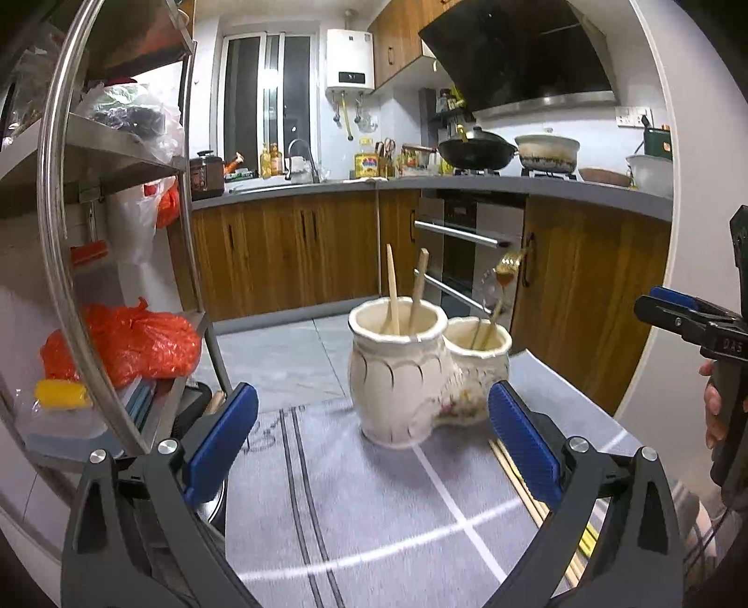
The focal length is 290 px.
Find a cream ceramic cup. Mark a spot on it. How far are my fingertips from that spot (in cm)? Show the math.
Where the fingertips would meet: at (370, 381), depth ≈ 13.1 cm
Cream ceramic cup: at (396, 374), depth ≈ 22.1 cm
Forward = object depth − fingertip depth = 22.1 − 13.1 = 9.0 cm
Right of the fingertips ≈ 2.0 cm
Down from the fingertips ≈ 1.9 cm
Total distance = √(forward² + right² + down²) = √(9.0² + 2.0² + 1.9²) = 9.4 cm
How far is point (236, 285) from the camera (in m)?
1.48
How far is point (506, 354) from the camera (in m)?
0.26
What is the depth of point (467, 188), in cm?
81.2
